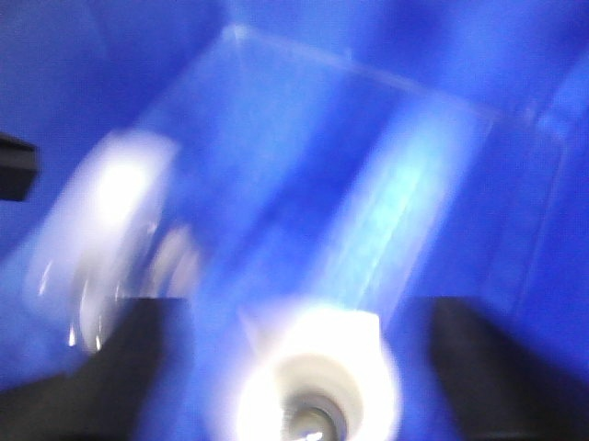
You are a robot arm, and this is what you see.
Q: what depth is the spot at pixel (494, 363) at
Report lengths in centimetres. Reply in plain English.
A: The spot at pixel (494, 363) appears at a camera distance of 8.6 cm.
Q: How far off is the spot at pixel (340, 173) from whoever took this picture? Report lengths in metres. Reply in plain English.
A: The distance between the lens and the spot at pixel (340, 173) is 0.340 m.
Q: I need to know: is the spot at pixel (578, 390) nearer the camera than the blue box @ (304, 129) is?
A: yes
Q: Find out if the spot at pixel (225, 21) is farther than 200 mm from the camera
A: yes
